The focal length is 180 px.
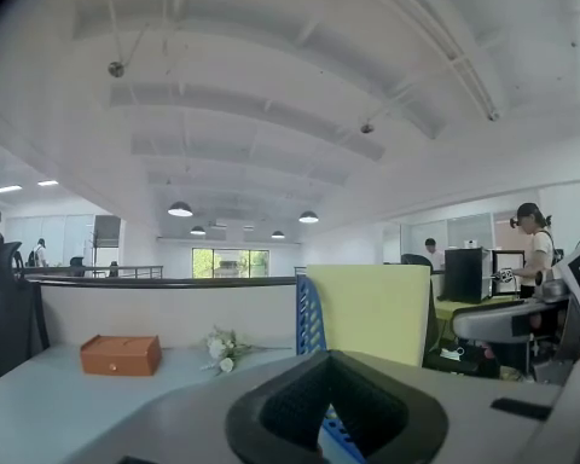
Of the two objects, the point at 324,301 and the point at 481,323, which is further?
the point at 324,301

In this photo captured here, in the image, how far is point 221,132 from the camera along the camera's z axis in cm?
354.4

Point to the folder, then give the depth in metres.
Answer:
(367,308), 0.243 metres

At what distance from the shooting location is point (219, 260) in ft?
19.344

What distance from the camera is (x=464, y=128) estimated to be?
195.7 centimetres

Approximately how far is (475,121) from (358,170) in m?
2.836

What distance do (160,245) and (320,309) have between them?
23.015 feet

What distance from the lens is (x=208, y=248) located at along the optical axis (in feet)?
19.915

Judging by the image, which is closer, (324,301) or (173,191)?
(324,301)

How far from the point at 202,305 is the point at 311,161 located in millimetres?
4173

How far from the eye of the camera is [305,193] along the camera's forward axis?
5.557m

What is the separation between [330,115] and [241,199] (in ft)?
11.997

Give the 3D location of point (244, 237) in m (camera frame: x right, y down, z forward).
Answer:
(-1.535, 0.169, 6.227)

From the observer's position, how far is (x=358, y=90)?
2.304m

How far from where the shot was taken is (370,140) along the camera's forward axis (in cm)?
339.6

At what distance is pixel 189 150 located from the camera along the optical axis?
3.951 meters

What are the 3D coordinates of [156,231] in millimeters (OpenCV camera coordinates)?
(-4458, -121, 5642)

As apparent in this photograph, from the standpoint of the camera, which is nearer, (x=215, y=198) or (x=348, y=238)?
(x=348, y=238)
